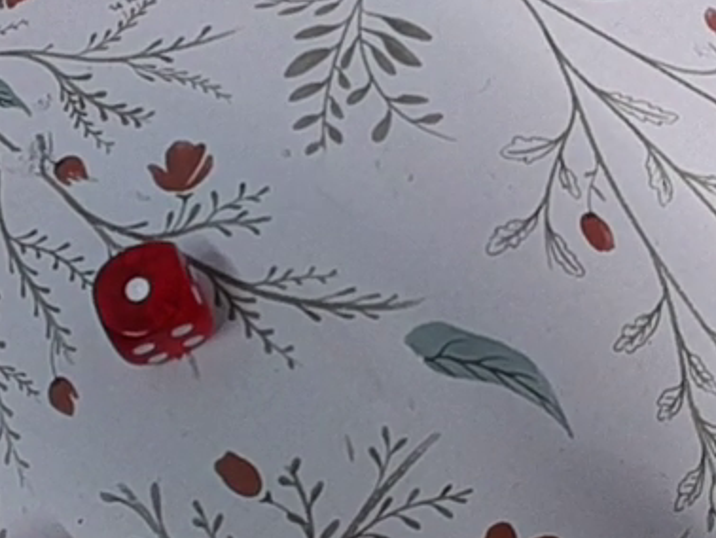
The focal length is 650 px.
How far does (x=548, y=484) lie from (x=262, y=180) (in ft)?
0.246

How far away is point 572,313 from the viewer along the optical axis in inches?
4.34

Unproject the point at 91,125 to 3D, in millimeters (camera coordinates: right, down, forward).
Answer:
(-56, -31, 128)

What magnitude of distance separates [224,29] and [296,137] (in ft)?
0.113

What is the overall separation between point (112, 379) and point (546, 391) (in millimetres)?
76

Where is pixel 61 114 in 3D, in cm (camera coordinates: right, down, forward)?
(-6.4, -3.5, 12.9)

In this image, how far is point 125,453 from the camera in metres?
0.104

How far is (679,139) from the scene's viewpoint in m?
0.122

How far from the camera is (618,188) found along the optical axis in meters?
0.119

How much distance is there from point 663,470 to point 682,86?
0.268 feet

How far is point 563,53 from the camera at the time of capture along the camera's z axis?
0.427 ft

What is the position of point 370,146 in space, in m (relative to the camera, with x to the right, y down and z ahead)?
(0.002, -0.023, 0.123)

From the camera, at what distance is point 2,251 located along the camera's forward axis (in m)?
0.118

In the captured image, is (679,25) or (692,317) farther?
(679,25)

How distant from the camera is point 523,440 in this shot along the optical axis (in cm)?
10.3

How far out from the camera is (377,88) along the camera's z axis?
0.418 feet

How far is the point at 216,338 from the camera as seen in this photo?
11.0 centimetres

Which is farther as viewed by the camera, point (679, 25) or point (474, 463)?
point (679, 25)

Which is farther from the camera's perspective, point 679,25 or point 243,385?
point 679,25

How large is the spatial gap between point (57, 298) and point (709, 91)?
14.3 cm

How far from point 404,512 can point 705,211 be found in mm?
82
